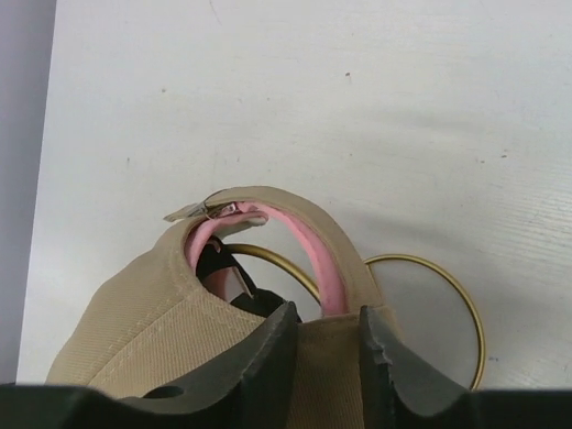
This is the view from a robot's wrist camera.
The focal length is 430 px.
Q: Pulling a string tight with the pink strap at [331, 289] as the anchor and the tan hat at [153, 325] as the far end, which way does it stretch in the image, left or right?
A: Left
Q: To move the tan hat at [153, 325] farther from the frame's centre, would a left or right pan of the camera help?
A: Right
